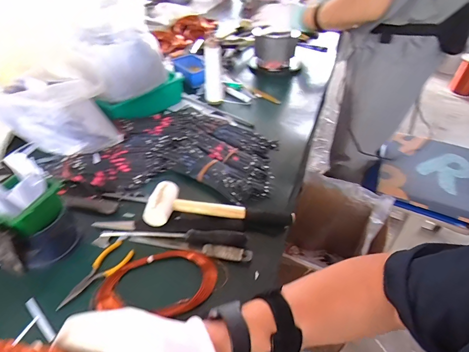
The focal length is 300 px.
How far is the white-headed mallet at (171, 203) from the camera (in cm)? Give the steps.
Opposite edges: (142, 215), (294, 214)
Physical span ~ 27.3 cm
Apparent span = sqrt((294 - 142)**2 + (215 - 214)**2) = 152 px
Distance from the camera = focal length * physical span / apparent span = 300 * 27.3 / 152 = 53.9 cm
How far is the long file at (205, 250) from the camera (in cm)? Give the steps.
Opposite edges: (129, 237), (252, 257)
Physical span ~ 20.6 cm
Apparent span = sqrt((252 - 129)**2 + (257 - 237)**2) = 125 px
Distance from the camera = focal length * physical span / apparent span = 300 * 20.6 / 125 = 49.4 cm
